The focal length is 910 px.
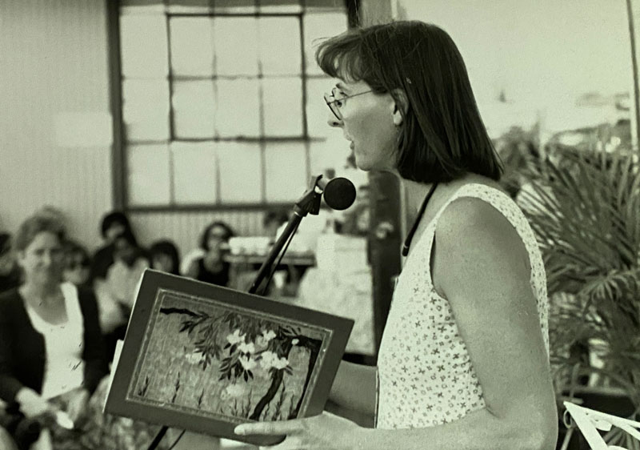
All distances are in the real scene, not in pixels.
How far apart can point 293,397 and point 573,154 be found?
67.8 inches

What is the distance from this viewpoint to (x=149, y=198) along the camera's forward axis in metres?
5.71

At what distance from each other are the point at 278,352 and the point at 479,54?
7.81ft

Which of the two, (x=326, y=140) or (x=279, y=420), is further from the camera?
(x=326, y=140)

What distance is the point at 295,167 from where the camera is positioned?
5.58m

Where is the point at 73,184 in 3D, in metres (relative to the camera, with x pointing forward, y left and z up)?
(5.62, 1.53, 0.25)

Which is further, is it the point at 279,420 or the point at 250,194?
the point at 250,194

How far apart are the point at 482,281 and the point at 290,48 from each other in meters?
4.51

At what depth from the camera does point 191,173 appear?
18.6 ft

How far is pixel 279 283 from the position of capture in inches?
160

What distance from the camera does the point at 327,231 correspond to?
387 centimetres

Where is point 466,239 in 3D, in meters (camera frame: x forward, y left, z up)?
(1.14, -0.18, -0.02)

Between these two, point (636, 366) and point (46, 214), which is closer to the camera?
point (636, 366)

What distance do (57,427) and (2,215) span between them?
2.02m

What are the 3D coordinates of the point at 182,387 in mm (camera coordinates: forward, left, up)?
(1292, 196, -230)

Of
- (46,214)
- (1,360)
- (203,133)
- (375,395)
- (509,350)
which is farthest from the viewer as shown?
(203,133)

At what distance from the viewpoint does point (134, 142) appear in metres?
5.68

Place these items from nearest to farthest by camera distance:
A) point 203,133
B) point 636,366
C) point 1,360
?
1. point 636,366
2. point 1,360
3. point 203,133

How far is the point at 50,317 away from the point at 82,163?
2.43 meters

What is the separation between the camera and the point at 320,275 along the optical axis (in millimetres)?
3889

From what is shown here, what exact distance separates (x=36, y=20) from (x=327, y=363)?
466 cm

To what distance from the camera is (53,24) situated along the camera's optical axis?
5.53 meters

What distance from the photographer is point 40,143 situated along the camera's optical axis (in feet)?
18.3
